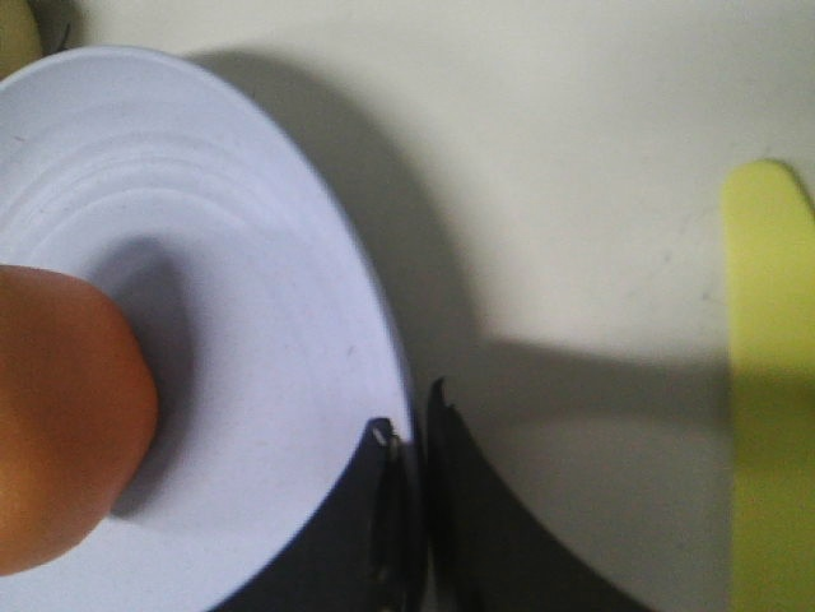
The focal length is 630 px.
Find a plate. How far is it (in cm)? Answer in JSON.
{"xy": [150, 185], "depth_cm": 17.2}
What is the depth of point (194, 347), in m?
0.164
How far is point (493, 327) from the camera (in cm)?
13.1
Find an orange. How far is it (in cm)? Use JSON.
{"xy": [78, 389], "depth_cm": 14.1}
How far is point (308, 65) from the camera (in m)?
0.164
